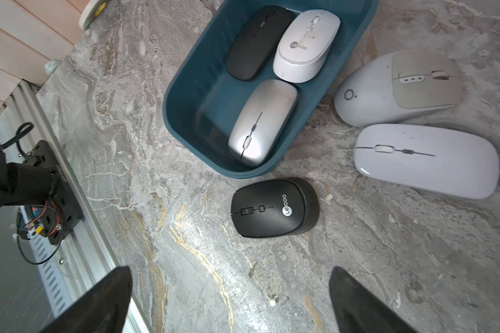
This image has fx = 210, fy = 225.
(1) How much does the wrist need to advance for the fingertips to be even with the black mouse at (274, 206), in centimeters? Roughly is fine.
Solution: 12 cm
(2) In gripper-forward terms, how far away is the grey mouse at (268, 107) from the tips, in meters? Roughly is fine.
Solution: 0.20 m
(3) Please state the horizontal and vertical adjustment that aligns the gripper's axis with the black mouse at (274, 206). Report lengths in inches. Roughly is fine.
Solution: Right: 2 in, down: 2 in
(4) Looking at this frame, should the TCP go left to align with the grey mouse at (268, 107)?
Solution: No
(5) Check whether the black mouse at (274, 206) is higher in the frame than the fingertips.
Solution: Yes
